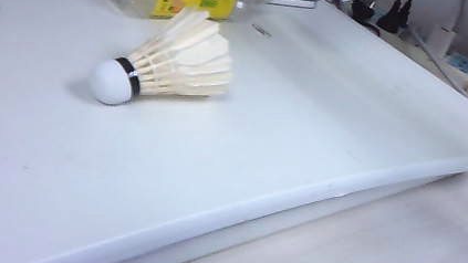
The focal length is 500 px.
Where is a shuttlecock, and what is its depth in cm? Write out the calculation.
Position in the image: (185, 60)
Edge pixels: (105, 61), (228, 49)
Apparent size = √((228 - 105)² + (61 - 49)²) = 124 px
Actual size ≈ 7.8 cm
Distance = focal length · actual size / apparent size = 500 · 7.8 / 124 = 31.5 cm
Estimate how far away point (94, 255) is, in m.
0.23
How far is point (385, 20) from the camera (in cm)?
79.2
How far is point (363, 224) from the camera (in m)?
0.41
